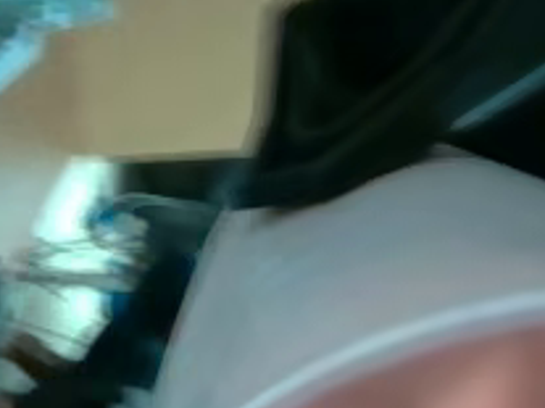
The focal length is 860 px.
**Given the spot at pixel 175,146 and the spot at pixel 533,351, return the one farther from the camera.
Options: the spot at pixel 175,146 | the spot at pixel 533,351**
the spot at pixel 175,146

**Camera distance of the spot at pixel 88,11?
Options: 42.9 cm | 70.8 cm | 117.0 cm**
70.8 cm

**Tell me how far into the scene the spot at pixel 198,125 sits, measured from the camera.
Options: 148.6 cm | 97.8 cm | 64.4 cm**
97.8 cm

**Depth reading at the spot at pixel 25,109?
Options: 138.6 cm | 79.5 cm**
79.5 cm

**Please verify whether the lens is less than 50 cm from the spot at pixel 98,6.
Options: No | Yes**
No

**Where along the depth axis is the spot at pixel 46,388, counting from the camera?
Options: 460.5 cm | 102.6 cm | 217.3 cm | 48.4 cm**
48.4 cm

